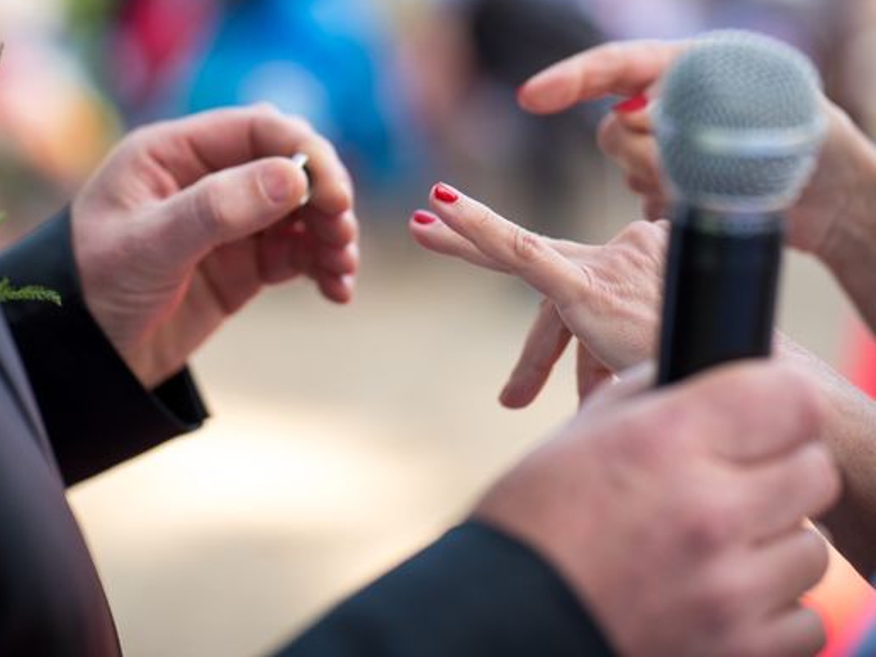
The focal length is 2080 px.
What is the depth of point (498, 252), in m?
0.804
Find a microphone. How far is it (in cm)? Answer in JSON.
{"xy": [730, 192], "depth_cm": 62.8}
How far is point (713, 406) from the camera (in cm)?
64.5
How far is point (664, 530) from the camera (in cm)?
64.8
